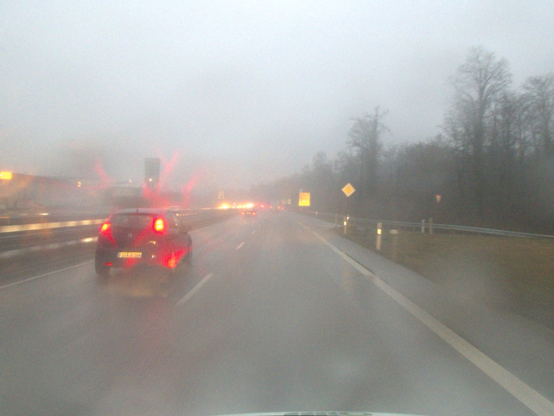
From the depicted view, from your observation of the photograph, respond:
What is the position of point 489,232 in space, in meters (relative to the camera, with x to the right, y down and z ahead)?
(4.02, 0.43, 10.43)

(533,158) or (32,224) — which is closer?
(533,158)

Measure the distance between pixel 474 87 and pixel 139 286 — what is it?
7170 millimetres

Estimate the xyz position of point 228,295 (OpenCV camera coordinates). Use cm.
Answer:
(-84, 143, 968)

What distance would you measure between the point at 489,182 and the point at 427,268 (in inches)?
145

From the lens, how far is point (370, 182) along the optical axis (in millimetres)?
32839

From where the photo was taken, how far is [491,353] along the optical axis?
5.91 metres

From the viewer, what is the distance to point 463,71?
34.3ft

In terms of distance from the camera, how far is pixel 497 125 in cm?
1022

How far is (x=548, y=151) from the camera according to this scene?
9.92m

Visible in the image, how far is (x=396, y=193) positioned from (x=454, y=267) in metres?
17.4

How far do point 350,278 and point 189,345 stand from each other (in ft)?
89.8

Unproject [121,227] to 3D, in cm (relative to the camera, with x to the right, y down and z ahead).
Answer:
(-294, 35, 1069)

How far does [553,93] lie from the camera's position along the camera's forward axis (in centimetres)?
985

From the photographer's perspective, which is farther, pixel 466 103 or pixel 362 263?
pixel 362 263

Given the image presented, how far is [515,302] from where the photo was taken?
947 cm

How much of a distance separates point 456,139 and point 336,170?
22.7m

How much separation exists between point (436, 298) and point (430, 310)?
1.49 metres

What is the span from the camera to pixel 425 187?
41.7m

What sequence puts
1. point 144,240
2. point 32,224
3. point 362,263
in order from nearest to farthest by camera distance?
1. point 144,240
2. point 32,224
3. point 362,263

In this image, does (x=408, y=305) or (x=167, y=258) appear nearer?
(x=408, y=305)

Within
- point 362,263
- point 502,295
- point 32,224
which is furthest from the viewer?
point 362,263

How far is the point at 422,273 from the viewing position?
1336 cm
